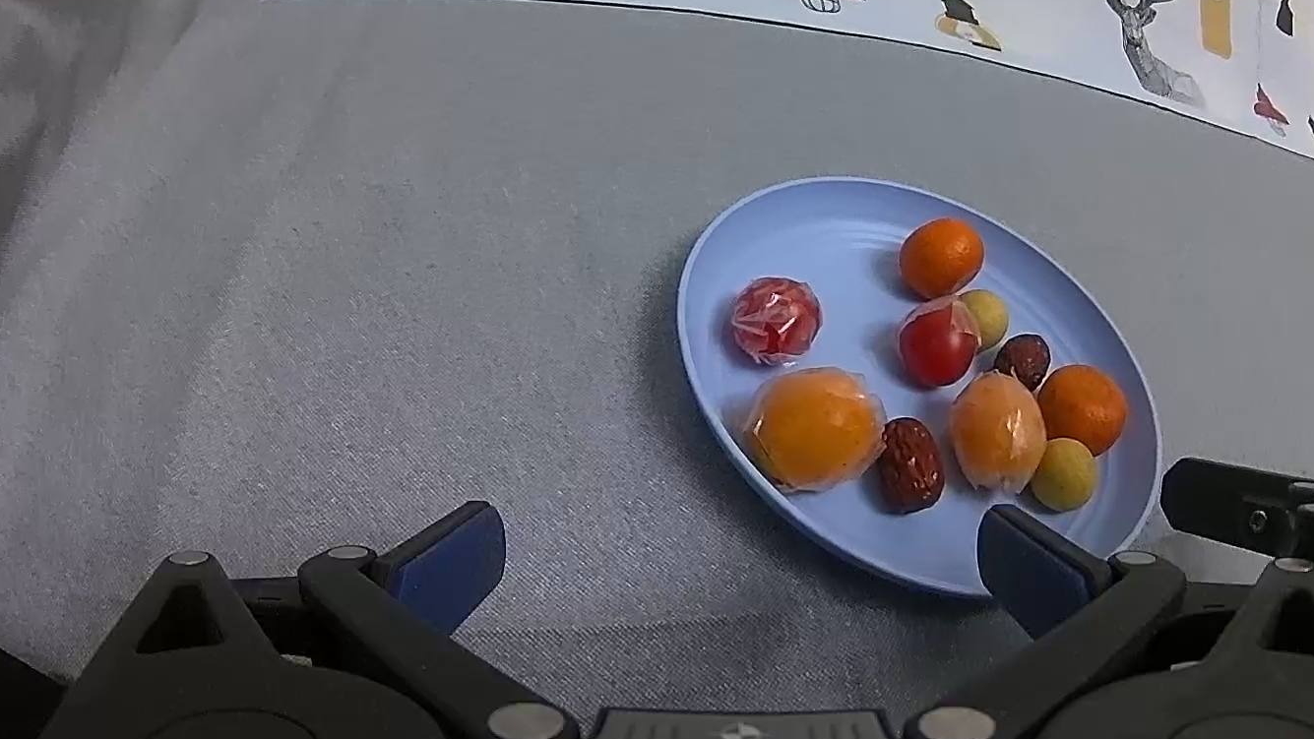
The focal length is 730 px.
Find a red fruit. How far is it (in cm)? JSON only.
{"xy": [940, 335], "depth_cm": 27.2}
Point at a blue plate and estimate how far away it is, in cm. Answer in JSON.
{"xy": [825, 232], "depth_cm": 32.3}
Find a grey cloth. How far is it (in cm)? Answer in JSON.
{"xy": [327, 268], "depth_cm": 25.2}
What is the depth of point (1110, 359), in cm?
30.0
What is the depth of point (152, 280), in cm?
22.0
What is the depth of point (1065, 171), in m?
0.454
